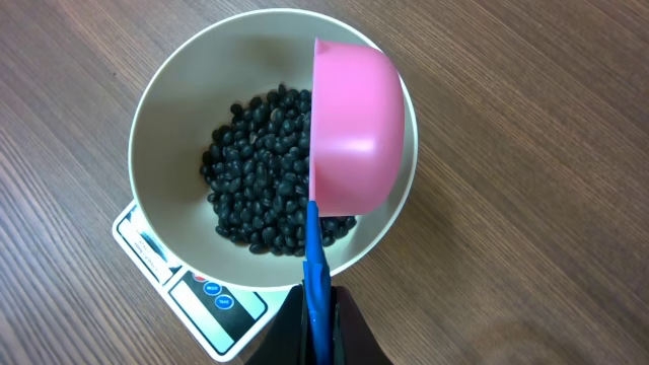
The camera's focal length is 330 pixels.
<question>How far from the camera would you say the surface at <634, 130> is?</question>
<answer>approximately 26.6 cm</answer>
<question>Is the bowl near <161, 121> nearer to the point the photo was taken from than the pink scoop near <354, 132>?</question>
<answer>no</answer>
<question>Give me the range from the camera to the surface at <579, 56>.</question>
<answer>approximately 28.1 cm</answer>
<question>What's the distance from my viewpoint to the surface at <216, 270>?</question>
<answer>approximately 18.4 cm</answer>
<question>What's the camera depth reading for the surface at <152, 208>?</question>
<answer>approximately 19.3 cm</answer>
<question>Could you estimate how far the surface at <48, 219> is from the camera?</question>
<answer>approximately 30.2 cm</answer>
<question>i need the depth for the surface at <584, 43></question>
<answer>approximately 28.3 cm</answer>
